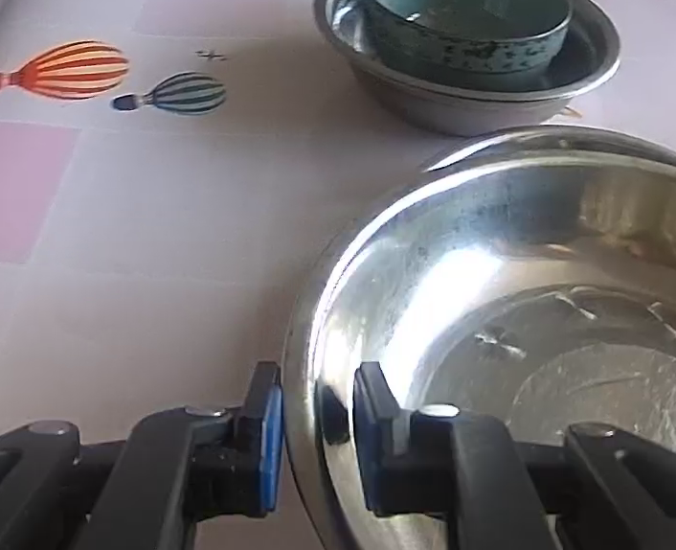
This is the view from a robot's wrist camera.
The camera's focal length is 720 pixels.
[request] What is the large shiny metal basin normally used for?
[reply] Holding or washing things
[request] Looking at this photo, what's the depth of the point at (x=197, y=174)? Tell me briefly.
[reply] It's about 33.4 centimetres away.
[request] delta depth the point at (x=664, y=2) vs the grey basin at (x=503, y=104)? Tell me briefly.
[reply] The point at (x=664, y=2) is farther by 17.7 centimetres.
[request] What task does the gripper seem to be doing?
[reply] It seems to be gripping the rim of the large metal basin, or getting ready to.
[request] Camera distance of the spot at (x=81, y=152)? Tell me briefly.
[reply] Somewhere near 34.1 centimetres.
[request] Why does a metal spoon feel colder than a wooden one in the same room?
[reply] Metal conducts heat away from your hand faster than wood does.
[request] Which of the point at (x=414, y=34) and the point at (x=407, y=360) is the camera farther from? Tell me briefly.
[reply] I think the point at (x=414, y=34).
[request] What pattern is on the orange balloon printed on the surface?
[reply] Stripes
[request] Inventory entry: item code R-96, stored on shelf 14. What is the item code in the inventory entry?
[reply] The item code is R-96.
